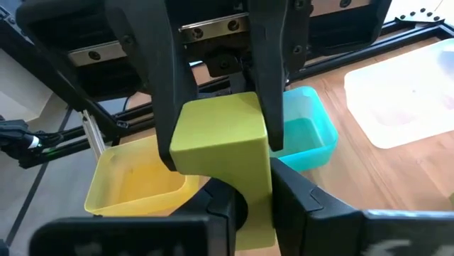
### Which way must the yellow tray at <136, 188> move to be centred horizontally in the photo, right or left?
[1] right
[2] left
[1] right

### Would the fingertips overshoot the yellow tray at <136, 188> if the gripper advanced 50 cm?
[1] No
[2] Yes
[2] Yes

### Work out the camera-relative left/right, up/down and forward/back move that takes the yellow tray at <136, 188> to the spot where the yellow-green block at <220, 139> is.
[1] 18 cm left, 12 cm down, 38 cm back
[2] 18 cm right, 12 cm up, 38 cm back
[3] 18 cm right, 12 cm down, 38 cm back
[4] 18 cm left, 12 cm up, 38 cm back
[2] 18 cm right, 12 cm up, 38 cm back

